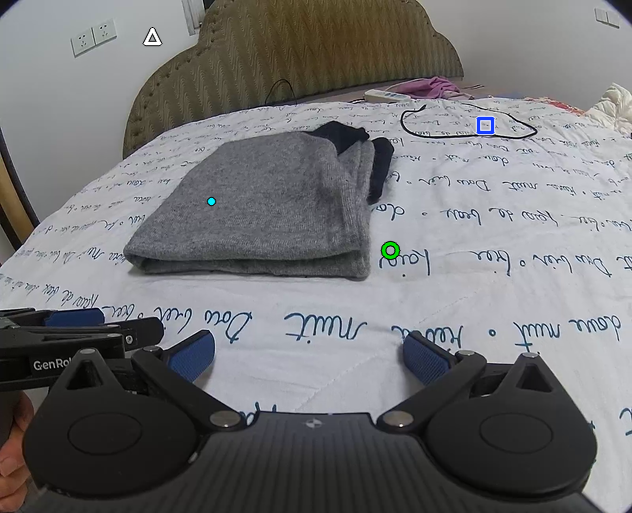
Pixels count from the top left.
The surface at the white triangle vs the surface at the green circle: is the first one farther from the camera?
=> Yes.
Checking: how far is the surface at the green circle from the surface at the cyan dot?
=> About 16.7 cm.
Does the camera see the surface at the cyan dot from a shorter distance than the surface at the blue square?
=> Yes.
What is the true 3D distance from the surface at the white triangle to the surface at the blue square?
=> About 110.7 cm.
